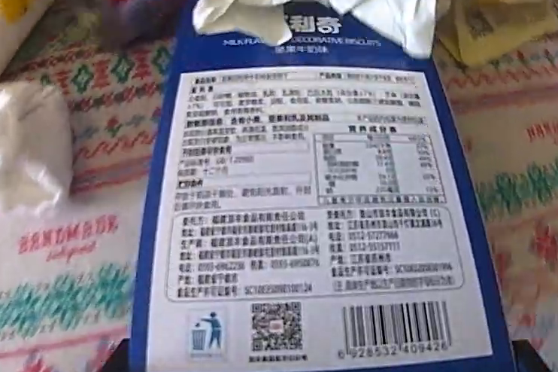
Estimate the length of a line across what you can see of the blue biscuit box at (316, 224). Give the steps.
Physical size ≈ 9.8 cm
Opposite edges: (142, 233), (481, 216)
Size in the image = √((481 - 142)² + (233 - 216)²) = 339 px
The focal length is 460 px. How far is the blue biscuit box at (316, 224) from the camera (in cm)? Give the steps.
Distance = focal length · physical size / size in the image = 460 · 9.8 / 339 = 13.3 cm
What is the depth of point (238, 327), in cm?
11.2
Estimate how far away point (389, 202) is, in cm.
13.3
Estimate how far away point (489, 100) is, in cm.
20.3
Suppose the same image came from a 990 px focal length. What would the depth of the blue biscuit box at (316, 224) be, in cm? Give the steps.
Distance = focal length · physical size / size in the image = 990 · 9.8 / 339 = 28.6 cm
